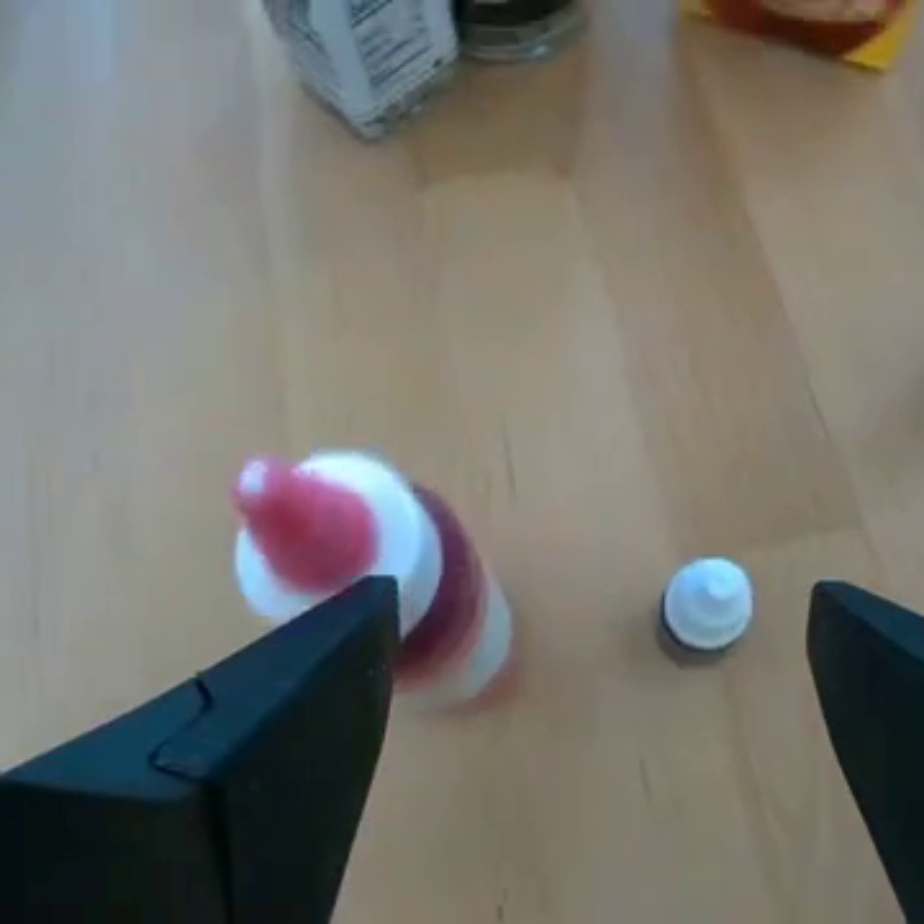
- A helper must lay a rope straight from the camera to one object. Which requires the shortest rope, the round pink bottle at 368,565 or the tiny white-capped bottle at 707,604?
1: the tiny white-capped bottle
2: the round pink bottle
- 2
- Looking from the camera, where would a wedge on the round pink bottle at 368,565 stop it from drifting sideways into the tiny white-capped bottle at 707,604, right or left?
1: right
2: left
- 1
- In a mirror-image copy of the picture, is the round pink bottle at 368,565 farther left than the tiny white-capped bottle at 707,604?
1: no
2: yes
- 1
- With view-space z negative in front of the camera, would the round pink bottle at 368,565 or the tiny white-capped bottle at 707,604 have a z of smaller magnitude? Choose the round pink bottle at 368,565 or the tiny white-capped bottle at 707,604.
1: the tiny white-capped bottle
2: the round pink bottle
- 2
